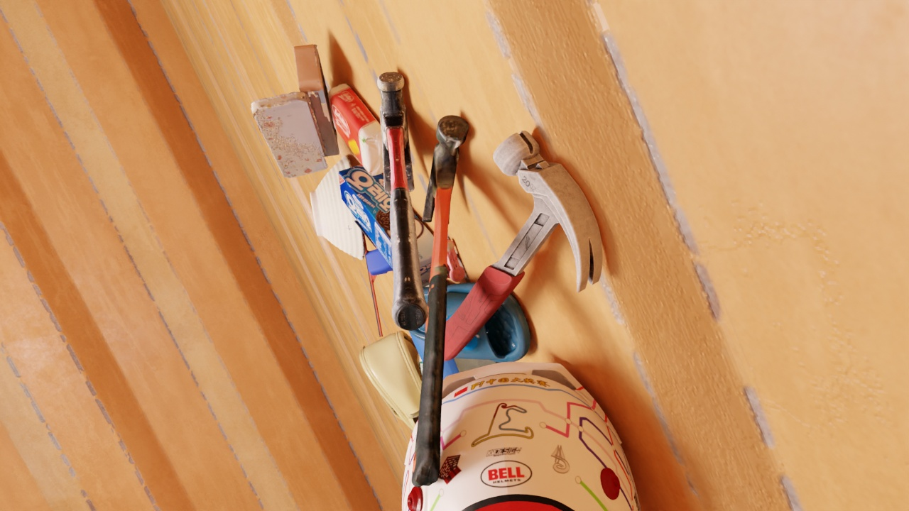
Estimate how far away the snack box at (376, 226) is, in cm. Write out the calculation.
Opposite edges: (340, 171), (426, 281)
Actual span parallel to the image plane ≈ 19.8 cm
Apparent span = √((426 − 340)² + (281 − 171)²) = 140 px
Focal length ≈ 650 px
Depth = focal length × actual span / apparent span = 650 × 19.8 / 140 = 91.9 cm
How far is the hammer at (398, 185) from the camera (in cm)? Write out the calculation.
Opposite edges: (393, 72), (410, 330)
Actual span parallel to the image plane ≈ 25.7 cm
Apparent span = √((410 − 393)² + (330 − 72)²) = 259 px
Depth = focal length × actual span / apparent span = 650 × 25.7 / 259 = 64.5 cm
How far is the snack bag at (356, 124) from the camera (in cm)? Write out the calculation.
Opposite edges: (329, 92), (383, 167)
Actual span parallel to the image plane ≈ 12.8 cm
Apparent span = √((383 − 329)² + (167 − 92)²) = 92 px
Depth = focal length × actual span / apparent span = 650 × 12.8 / 92 = 90.4 cm
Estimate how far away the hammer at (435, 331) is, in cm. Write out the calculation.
Opposite edges: (449, 116), (418, 486)
Actual span parallel to the image plane ≈ 34.7 cm
Apparent span = √((449 − 418)² + (486 − 116)²) = 371 px
Depth = focal length × actual span / apparent span = 650 × 34.7 / 371 = 60.8 cm
